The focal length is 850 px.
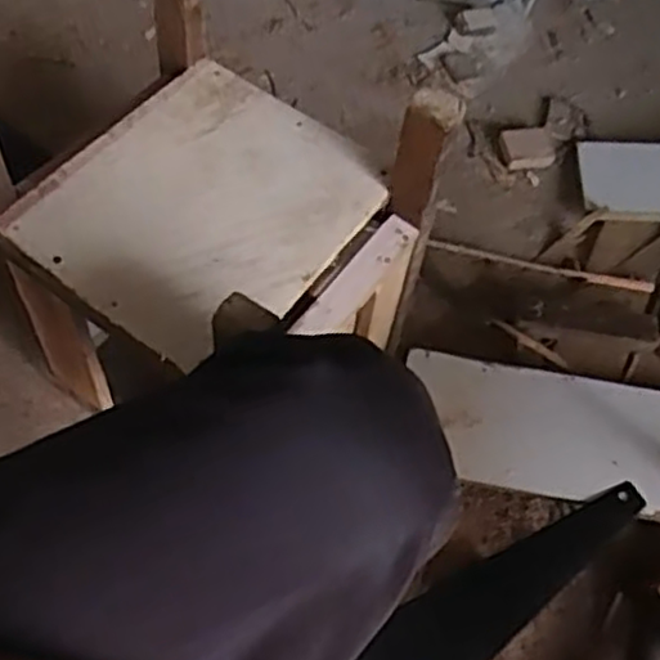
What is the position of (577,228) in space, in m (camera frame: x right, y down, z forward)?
(0.264, -0.109, 0.918)

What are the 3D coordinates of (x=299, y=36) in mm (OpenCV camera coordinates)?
(-38, -352, 1015)

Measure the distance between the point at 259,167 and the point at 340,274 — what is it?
10.1 centimetres

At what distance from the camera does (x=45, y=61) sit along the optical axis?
0.958m

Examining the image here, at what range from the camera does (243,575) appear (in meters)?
0.350

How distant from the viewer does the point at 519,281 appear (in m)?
0.879

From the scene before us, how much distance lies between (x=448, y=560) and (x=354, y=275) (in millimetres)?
315

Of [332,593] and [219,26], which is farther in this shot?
[219,26]

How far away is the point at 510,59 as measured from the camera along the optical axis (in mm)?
1029

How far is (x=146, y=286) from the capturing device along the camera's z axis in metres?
0.545

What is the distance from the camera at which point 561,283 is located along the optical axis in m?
0.886

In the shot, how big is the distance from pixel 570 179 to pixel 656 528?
0.396m

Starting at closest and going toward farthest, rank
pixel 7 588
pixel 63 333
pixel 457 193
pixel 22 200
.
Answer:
1. pixel 7 588
2. pixel 22 200
3. pixel 63 333
4. pixel 457 193

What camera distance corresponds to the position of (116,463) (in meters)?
0.343

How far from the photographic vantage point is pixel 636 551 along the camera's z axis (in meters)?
0.747

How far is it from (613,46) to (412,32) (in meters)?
0.260

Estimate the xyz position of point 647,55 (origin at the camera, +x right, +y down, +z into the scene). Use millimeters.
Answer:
(396, -343, 1075)

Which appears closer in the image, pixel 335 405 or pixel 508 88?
pixel 335 405

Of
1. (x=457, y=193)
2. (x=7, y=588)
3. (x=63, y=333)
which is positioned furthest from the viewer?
(x=457, y=193)

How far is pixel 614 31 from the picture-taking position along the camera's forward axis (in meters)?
1.082

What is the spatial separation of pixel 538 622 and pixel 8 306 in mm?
553

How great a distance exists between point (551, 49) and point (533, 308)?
0.386m

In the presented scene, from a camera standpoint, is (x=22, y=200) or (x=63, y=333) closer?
(x=22, y=200)
